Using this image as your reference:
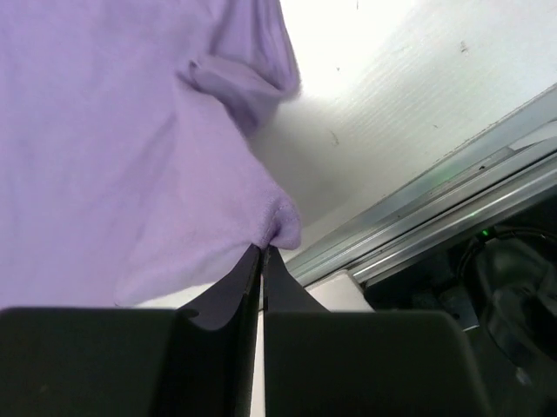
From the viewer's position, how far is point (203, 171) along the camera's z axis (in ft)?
0.723

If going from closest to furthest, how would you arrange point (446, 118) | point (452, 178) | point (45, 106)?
point (446, 118)
point (452, 178)
point (45, 106)

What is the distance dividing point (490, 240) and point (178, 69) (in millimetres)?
236

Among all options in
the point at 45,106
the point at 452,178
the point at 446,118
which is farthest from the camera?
the point at 45,106

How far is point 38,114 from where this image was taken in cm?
28.0

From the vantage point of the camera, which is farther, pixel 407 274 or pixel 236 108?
pixel 407 274

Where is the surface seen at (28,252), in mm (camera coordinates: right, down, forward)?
(-243, 38, 327)

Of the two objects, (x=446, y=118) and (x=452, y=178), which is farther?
(x=452, y=178)

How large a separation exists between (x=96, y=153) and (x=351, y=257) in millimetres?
222

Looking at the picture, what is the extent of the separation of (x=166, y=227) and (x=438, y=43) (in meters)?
0.213

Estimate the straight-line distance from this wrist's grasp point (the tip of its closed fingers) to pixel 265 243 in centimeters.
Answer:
1.2

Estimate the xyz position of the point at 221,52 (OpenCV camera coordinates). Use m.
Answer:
(-0.038, -0.108, 0.226)

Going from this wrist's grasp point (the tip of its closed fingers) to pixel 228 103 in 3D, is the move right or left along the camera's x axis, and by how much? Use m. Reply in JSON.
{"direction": "left", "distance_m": 0.028}

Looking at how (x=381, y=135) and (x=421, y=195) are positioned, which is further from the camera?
(x=421, y=195)

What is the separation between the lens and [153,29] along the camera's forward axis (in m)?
0.228

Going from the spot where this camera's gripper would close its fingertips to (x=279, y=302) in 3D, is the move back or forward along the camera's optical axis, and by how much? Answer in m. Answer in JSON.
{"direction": "back", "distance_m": 0.064}

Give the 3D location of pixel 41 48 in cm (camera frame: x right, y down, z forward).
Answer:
(-18.2, -12.7, 25.8)

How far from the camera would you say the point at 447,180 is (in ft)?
0.815

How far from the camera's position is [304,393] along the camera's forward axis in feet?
0.095

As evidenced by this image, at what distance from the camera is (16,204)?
31.5cm

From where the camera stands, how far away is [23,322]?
0.108 feet

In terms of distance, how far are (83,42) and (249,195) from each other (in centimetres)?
18.0

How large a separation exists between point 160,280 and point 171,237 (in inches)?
1.31

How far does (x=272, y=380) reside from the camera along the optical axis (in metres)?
0.030

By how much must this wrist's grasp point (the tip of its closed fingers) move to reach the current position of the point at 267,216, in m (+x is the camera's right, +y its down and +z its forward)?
(0.001, -0.015, 0.018)

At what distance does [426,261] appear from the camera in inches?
10.00
